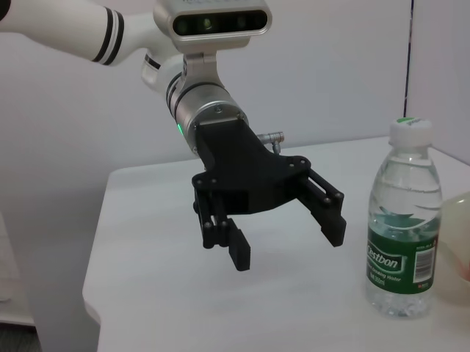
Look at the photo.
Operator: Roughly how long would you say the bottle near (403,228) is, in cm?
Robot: 17.8
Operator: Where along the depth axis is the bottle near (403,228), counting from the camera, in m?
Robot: 0.373
